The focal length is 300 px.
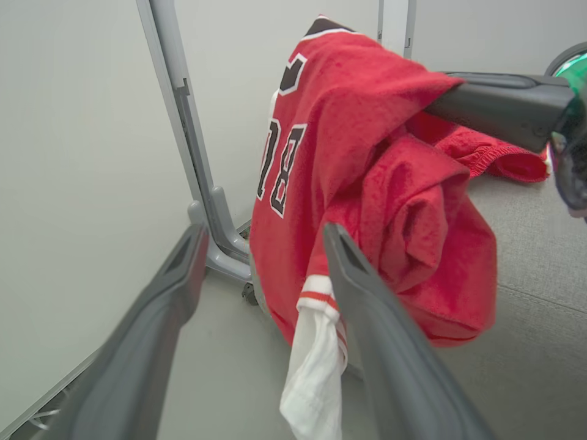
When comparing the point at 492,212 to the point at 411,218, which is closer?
the point at 411,218

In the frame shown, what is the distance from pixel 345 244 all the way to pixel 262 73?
789 mm

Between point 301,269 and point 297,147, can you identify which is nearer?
point 297,147

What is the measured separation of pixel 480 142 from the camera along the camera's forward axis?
0.365 metres

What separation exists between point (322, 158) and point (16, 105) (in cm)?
47.6

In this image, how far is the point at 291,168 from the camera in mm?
158

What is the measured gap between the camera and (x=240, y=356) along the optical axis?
0.626 m

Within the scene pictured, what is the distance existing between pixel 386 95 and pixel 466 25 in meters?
1.395

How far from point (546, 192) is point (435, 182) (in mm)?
342

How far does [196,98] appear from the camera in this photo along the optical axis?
622 millimetres

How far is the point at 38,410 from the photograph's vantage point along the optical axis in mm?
500

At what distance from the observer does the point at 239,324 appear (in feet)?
2.259

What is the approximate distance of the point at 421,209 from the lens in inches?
5.05

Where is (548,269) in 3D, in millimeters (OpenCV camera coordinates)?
(249, 49, 299)

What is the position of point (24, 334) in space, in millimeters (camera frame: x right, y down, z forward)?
(-440, 189, 451)

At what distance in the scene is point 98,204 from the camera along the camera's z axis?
504 millimetres

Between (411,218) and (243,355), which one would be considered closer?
(411,218)

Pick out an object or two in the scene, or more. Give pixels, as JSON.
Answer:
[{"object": "white striped hem", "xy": [318, 295]}]
